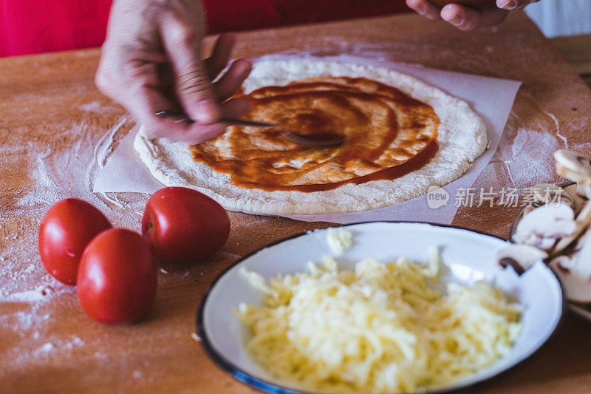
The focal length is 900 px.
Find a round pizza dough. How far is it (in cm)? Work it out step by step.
Location: (343, 197)
Edges: (148, 168), (485, 132)
Apparent size = sqrt((485 - 148)**2 + (168 - 132)**2) = 339 px
Real size ~ 28.8 cm
Depth = focal length * real size / apparent size = 900 * 28.8 / 339 = 76.5 cm
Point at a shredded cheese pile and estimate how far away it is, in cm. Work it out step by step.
Location: (376, 326)
Edges: (241, 319), (520, 328)
Apparent size = sqrt((520 - 241)**2 + (328 - 319)**2) = 279 px
Real size ~ 16.3 cm
Depth = focal length * real size / apparent size = 900 * 16.3 / 279 = 52.6 cm
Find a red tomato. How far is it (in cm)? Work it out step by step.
Location: (117, 277)
Edges: (113, 322), (121, 228)
Apparent size = sqrt((121 - 113)**2 + (322 - 228)**2) = 94 px
Real size ~ 5.9 cm
Depth = focal length * real size / apparent size = 900 * 5.9 / 94 = 56.5 cm
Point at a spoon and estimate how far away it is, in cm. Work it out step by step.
Location: (286, 133)
Edges: (156, 112), (343, 140)
Apparent size = sqrt((343 - 156)**2 + (140 - 112)**2) = 189 px
Real size ~ 16.9 cm
Depth = focal length * real size / apparent size = 900 * 16.9 / 189 = 80.5 cm
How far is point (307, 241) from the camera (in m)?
0.596
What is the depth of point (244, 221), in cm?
70.2
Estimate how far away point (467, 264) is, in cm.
57.8
